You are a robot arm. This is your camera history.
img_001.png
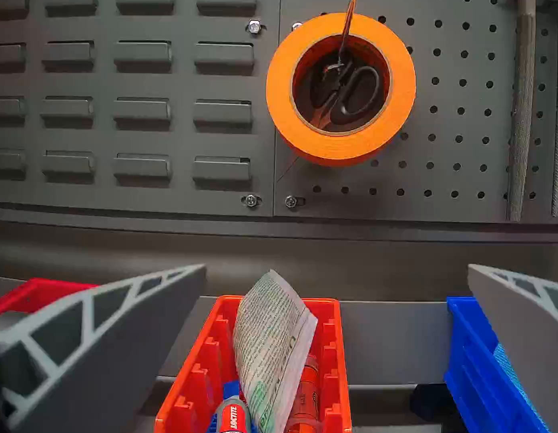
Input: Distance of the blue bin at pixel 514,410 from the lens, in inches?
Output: 8.5 inches
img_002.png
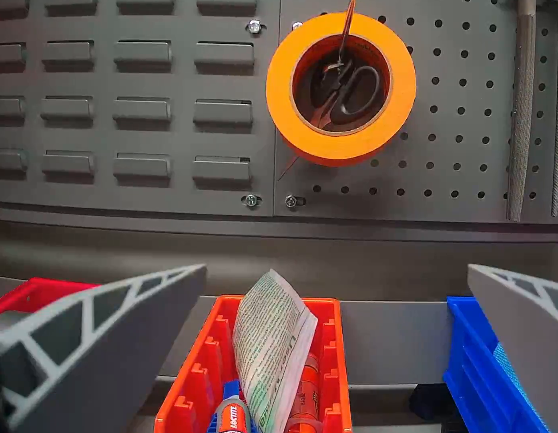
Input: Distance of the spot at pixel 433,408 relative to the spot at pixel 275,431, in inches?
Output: 9.8 inches
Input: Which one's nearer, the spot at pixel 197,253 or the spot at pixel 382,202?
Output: the spot at pixel 382,202
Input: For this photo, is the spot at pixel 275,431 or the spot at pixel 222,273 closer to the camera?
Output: the spot at pixel 275,431
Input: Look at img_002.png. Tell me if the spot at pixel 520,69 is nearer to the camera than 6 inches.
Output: no
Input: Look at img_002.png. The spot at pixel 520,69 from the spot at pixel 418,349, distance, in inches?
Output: 10.5 inches
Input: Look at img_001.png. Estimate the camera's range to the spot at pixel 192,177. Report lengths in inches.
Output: 14.1 inches
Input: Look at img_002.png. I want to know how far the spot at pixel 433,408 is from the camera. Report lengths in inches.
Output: 15.8 inches
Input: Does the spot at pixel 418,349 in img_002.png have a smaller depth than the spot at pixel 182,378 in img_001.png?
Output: no
